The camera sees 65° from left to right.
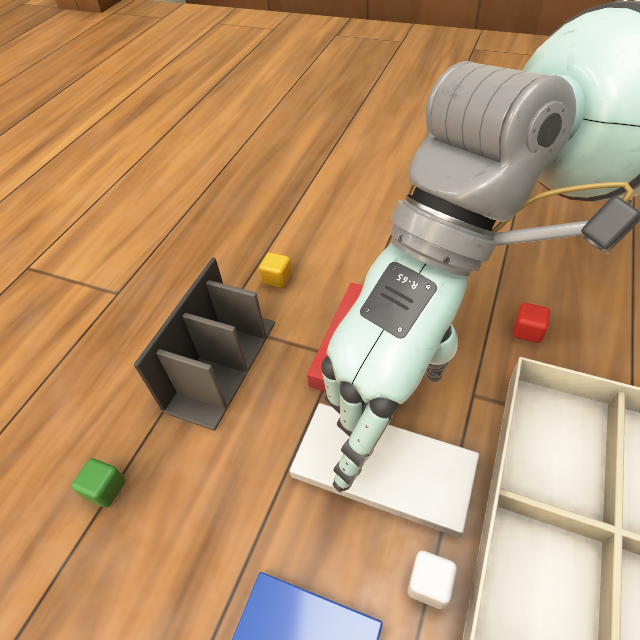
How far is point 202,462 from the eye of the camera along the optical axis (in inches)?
18.11

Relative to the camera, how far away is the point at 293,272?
60.8cm

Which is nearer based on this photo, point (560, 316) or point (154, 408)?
point (154, 408)

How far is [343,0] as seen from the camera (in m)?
1.296

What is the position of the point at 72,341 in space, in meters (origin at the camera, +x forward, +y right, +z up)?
(0.559, -0.275, -0.024)

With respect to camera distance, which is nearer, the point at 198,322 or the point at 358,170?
the point at 198,322

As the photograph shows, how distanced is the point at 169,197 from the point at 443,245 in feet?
1.759

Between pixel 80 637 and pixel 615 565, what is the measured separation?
396 millimetres

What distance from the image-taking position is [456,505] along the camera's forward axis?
408 millimetres

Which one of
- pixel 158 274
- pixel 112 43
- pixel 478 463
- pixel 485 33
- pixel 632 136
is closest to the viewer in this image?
pixel 632 136

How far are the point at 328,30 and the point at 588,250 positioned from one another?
755mm

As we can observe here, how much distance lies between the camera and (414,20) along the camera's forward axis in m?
1.270

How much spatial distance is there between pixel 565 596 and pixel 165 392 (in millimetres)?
372

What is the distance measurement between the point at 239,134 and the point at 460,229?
0.624 metres

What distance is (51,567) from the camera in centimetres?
41.0

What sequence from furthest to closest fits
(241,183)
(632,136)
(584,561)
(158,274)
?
(241,183)
(158,274)
(584,561)
(632,136)

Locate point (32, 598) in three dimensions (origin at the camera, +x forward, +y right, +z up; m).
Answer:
(0.396, -0.226, -0.219)

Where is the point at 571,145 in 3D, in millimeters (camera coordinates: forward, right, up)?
(303, 151, 105)

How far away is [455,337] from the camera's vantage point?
0.321m

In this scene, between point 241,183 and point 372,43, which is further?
point 372,43

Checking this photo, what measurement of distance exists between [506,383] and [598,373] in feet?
0.300

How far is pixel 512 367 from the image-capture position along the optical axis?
505mm

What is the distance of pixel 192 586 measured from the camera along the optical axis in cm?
39.5
